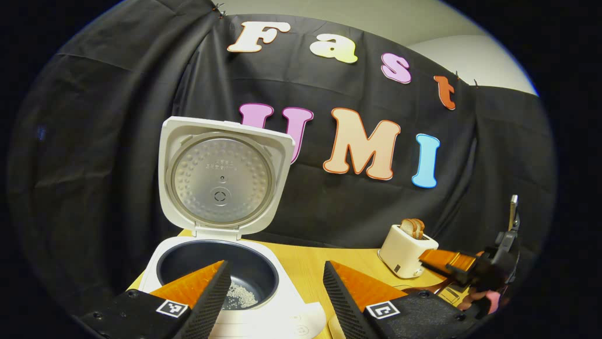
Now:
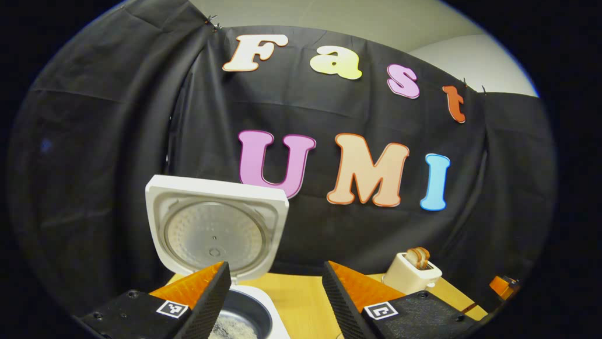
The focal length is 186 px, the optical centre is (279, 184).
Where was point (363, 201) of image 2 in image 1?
[357, 171]
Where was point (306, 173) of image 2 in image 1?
[304, 143]
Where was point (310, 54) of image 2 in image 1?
[310, 40]
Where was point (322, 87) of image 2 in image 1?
[320, 68]
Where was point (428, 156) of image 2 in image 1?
[419, 136]
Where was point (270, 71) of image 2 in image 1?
[273, 53]
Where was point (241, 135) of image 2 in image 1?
[242, 108]
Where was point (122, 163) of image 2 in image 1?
[126, 127]
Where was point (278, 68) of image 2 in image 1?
[280, 50]
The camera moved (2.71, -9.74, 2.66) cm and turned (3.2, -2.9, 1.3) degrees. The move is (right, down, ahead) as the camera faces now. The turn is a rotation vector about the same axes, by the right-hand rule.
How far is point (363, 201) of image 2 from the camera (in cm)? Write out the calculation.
In image 1: (357, 171)
Lens distortion: too large to triangulate
Estimated depth: about 67.2 cm
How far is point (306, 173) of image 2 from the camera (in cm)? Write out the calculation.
In image 1: (304, 143)
Lens distortion: too large to triangulate
Estimated depth: about 69.8 cm
